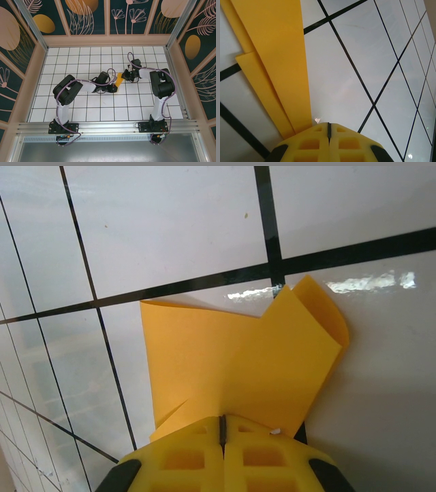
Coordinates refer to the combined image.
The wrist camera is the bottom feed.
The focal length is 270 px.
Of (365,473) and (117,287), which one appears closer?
(365,473)

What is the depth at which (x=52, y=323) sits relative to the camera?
0.18 metres

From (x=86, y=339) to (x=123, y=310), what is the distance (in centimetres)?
4.8

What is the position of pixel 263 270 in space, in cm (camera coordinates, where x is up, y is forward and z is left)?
(1.6, 7.0, -1.2)

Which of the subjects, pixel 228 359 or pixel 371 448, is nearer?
pixel 371 448

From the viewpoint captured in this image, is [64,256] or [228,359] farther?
[64,256]

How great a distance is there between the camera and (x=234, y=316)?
0.259 feet

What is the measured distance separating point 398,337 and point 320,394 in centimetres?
2.4

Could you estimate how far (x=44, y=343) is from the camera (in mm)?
205

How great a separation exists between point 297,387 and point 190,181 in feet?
0.22

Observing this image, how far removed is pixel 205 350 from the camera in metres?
0.09

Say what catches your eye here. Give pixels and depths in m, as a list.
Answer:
- paper (225,362): 0.085 m

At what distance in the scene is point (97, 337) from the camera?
0.468 feet

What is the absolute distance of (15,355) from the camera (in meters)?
0.27

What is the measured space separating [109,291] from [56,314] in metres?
0.07

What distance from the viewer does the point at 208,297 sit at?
0.09 m

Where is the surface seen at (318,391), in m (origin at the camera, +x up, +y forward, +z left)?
(-0.015, 0.068, -0.026)

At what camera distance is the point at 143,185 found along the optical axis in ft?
0.30
